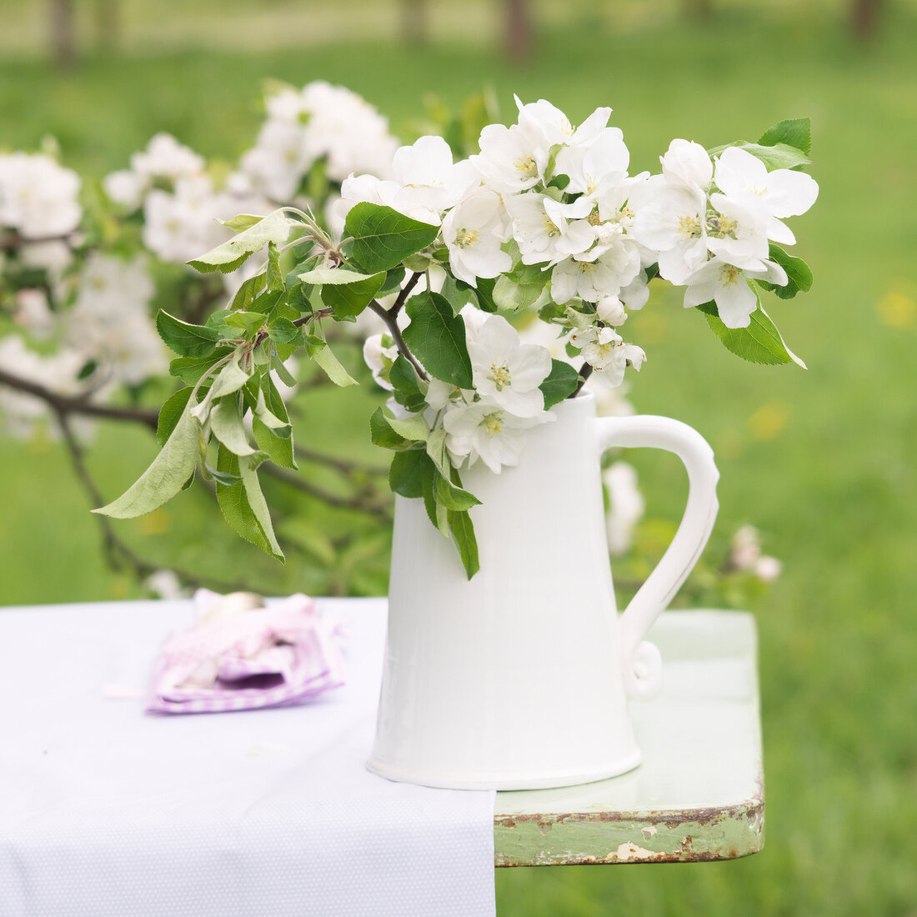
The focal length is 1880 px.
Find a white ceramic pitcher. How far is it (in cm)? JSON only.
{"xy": [530, 618], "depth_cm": 99.9}
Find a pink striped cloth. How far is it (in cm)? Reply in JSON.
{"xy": [248, 657], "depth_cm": 122.6}
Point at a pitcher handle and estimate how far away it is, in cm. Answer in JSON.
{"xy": [676, 552], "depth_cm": 104.2}
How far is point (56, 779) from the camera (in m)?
1.06
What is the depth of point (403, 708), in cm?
101.7
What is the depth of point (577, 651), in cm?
100.8
